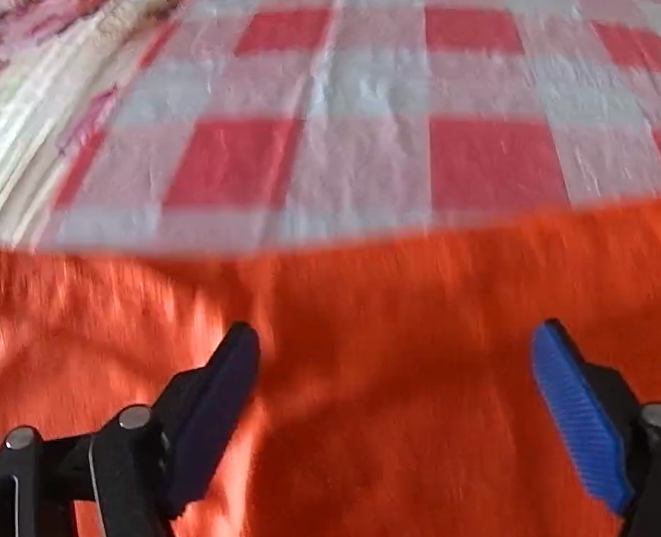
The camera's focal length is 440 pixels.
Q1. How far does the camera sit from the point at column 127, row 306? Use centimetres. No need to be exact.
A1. 15cm

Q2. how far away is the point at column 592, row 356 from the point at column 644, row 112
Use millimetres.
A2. 143mm

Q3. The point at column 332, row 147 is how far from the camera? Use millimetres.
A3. 181mm

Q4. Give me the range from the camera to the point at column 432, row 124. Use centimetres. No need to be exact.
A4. 18cm

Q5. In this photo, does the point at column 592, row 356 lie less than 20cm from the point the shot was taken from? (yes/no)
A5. Yes

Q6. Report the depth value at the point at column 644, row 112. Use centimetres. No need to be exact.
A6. 17cm

